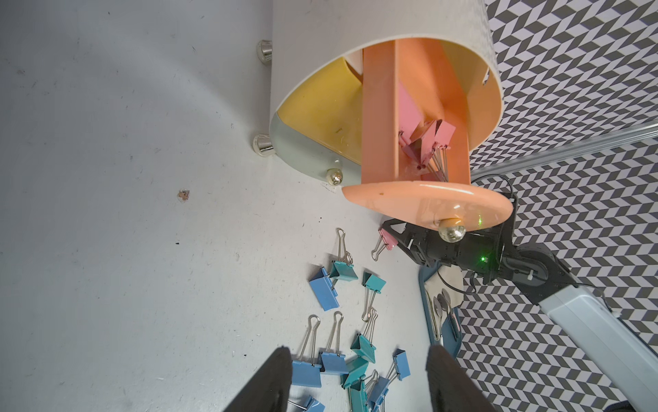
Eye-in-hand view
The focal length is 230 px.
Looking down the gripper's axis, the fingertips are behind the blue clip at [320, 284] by 192 millimeters.
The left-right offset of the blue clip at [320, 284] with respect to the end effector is 37 millimeters left.
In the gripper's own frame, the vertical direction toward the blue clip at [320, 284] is down.
